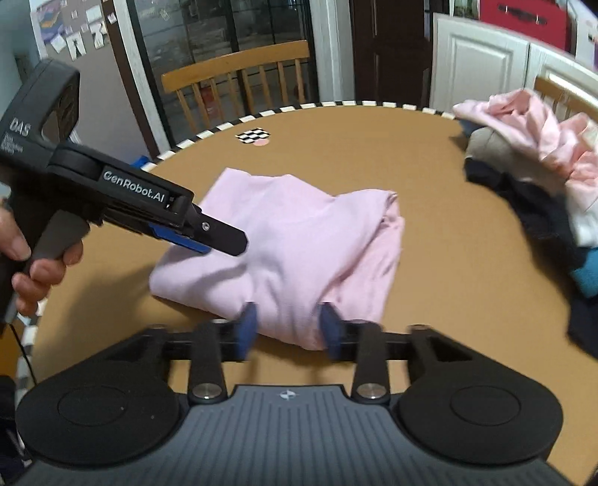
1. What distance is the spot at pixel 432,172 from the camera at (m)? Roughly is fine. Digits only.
0.35
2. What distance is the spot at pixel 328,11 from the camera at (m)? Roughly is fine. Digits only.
1.51
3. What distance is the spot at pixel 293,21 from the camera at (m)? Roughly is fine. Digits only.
1.76
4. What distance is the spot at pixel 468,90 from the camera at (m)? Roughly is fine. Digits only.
0.87
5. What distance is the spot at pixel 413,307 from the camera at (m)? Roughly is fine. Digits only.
0.22
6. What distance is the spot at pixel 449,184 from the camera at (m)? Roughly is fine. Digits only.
0.33
